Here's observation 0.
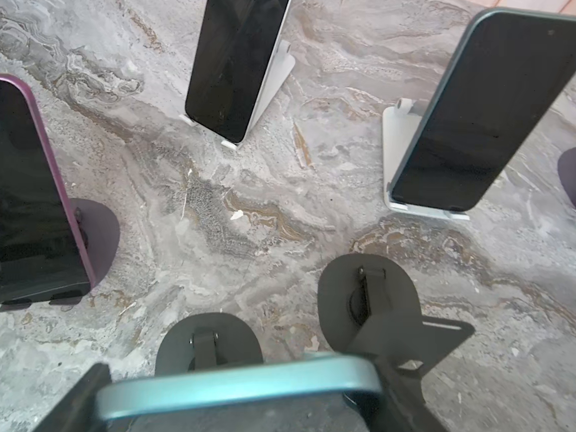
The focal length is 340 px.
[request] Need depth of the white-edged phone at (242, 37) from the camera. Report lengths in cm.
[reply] 26.8 cm
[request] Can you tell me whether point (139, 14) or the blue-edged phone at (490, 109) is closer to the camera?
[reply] The blue-edged phone at (490, 109)
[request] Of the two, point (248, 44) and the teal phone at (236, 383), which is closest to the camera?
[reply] The teal phone at (236, 383)
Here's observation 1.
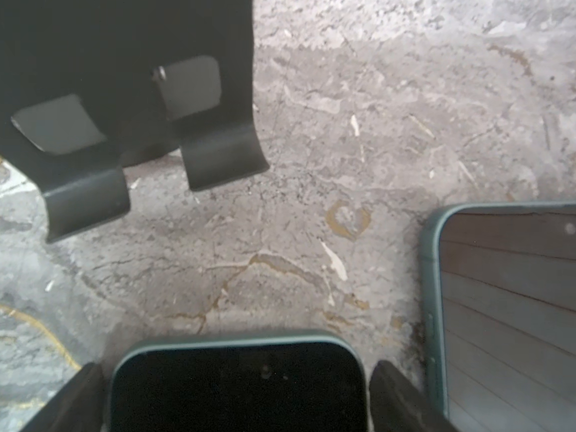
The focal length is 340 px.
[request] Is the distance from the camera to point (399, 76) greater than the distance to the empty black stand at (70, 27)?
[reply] Yes
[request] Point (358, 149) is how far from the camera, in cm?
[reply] 11.4 cm
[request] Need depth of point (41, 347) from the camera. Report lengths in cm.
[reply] 9.2 cm
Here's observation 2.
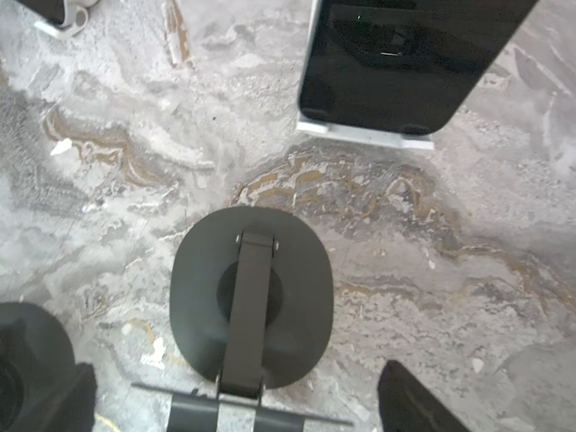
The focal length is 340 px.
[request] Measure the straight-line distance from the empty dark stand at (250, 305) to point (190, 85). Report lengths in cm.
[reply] 12.1 cm
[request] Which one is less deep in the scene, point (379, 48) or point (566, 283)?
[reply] Point (379, 48)
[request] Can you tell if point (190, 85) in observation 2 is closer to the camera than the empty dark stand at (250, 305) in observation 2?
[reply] No
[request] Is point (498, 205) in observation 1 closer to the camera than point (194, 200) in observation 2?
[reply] Yes
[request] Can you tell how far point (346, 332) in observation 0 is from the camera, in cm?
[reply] 28.2 cm
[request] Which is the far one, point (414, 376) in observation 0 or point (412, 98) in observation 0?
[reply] Point (412, 98) in observation 0
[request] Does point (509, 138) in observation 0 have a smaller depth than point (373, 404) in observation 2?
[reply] No
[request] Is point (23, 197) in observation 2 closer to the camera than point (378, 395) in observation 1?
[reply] No
